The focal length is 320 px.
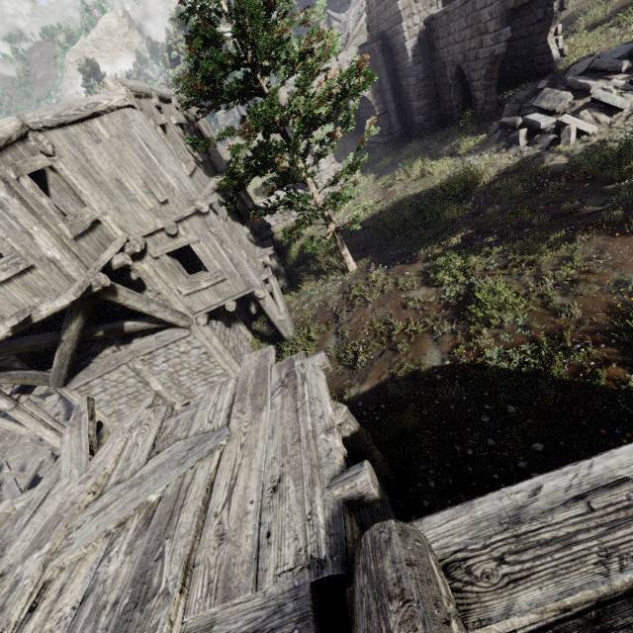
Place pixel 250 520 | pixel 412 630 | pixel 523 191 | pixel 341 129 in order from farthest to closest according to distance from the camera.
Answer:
pixel 341 129
pixel 523 191
pixel 250 520
pixel 412 630

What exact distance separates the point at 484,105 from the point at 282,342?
14996 mm

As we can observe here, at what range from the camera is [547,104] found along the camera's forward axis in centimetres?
1173

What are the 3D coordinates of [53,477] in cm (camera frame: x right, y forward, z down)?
(-347, 418, 212)

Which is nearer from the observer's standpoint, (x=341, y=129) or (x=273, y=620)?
(x=273, y=620)

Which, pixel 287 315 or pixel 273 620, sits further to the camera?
pixel 287 315

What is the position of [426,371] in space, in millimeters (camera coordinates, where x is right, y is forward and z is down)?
(2544, 7301, 1266)

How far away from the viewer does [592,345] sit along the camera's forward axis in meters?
5.74

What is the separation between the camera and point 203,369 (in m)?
10.6

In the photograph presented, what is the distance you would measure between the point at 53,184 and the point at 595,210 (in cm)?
1277

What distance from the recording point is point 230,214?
10.9 meters

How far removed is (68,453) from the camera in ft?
14.1

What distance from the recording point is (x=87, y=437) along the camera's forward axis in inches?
170

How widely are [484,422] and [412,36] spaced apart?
2039 cm

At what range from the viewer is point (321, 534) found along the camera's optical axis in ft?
6.59

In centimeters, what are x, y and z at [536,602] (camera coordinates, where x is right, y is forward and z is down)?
(90, 129, 117)

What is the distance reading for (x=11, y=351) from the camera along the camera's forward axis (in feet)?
25.7

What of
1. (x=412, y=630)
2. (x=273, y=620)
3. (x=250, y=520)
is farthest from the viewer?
(x=250, y=520)

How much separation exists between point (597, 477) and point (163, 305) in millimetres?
9034

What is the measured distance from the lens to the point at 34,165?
652 centimetres

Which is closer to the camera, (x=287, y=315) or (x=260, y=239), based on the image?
(x=287, y=315)

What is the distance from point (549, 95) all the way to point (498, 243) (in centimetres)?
757

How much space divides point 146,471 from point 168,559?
3.88 feet
